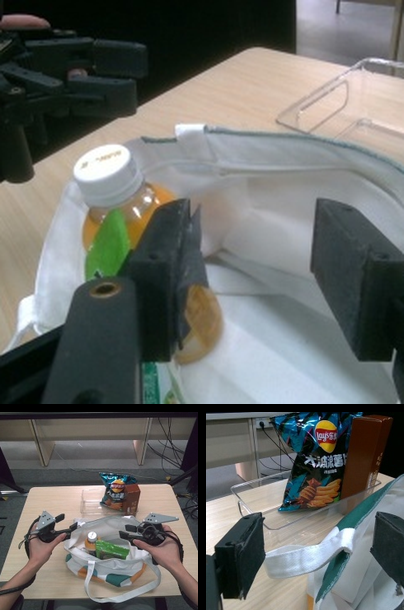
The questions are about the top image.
the surface at (249, 373) vs the bottle seen at (117, 203) farther = the surface at (249, 373)
3D distance between the bottle seen at (117, 203) and the surface at (83, 209) = 12.3 cm
the surface at (300, 15) z distance from camera = 243.0 cm
the surface at (83, 86) → the surface at (219, 276) length = 17.8 cm
distance from the surface at (300, 15) to the surface at (401, 187) = 264.0 cm
distance camera to the surface at (59, 292) = 21.9 cm
